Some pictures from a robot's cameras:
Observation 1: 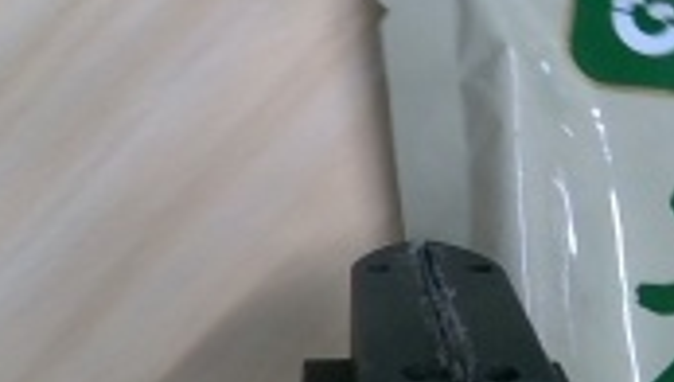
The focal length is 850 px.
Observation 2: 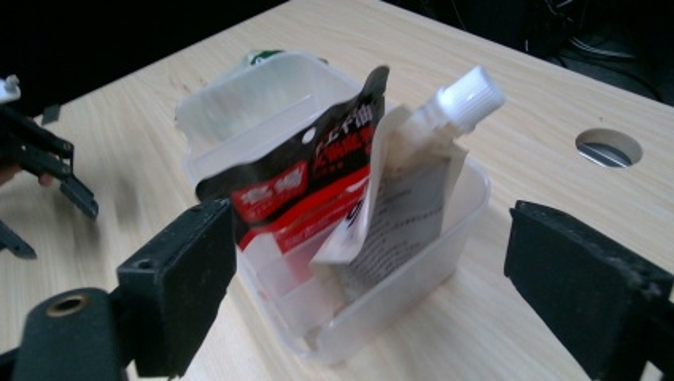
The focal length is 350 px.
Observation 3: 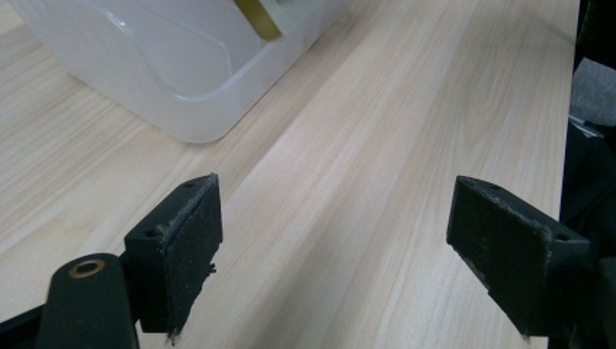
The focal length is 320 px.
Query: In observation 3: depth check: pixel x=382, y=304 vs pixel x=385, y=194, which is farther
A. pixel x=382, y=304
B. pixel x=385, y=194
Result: B
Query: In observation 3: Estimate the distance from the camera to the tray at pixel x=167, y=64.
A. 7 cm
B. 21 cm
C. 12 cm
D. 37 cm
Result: B
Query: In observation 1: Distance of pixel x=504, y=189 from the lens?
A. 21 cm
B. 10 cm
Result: B
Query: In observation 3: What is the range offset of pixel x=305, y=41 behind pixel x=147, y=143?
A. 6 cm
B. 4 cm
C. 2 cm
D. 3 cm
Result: B
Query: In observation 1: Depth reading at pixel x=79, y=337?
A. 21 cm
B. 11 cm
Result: B
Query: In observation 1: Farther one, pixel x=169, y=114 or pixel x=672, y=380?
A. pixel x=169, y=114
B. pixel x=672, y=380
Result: A
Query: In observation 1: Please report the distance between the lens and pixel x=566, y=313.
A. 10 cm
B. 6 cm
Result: A
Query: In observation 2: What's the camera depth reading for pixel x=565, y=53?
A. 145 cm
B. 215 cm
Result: A
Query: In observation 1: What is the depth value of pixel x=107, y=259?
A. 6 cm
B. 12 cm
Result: B
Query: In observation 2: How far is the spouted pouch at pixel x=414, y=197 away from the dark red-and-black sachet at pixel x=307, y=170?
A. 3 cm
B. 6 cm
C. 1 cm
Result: B
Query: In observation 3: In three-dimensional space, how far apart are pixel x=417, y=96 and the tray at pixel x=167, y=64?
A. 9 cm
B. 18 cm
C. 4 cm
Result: B
